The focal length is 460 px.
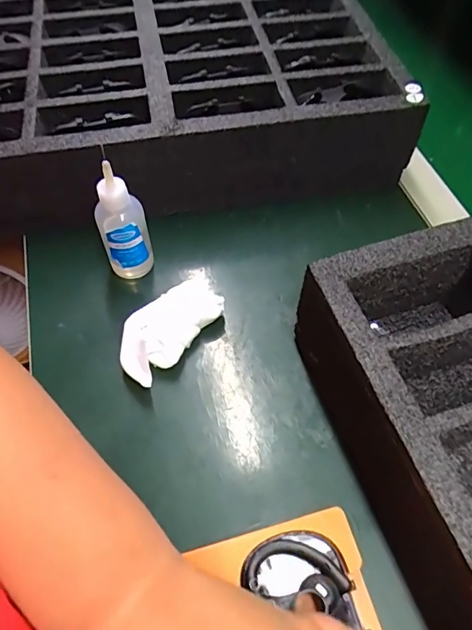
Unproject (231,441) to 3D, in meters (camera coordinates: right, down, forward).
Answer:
(-0.003, 0.084, 0.306)

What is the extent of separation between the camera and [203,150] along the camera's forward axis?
1.209 ft

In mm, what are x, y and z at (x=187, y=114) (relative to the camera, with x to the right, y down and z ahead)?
(-40, -162, 373)

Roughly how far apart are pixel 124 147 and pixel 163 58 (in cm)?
12.1

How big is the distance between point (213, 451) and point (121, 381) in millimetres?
84

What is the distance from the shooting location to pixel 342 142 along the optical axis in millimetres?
388

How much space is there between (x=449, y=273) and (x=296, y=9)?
361 mm

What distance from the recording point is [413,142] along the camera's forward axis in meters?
0.40

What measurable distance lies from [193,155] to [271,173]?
0.231ft

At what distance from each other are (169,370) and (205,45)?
0.31m

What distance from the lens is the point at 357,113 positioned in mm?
373

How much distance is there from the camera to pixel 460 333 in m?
0.26

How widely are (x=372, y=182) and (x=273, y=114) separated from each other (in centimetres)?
11.3

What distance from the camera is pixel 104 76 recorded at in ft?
1.33

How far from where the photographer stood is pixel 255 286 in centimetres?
37.7

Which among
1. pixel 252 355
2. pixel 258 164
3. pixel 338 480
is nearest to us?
pixel 338 480

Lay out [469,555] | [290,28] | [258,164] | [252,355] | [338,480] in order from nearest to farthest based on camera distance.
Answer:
[469,555] < [338,480] < [252,355] < [258,164] < [290,28]

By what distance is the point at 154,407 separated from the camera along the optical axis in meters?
0.32

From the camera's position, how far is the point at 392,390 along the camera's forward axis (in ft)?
0.78

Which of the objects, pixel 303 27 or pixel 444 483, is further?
pixel 303 27

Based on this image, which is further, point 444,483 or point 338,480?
point 338,480

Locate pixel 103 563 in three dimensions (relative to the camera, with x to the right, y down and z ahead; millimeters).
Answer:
(-53, 99, 183)

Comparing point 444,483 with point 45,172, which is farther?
point 45,172
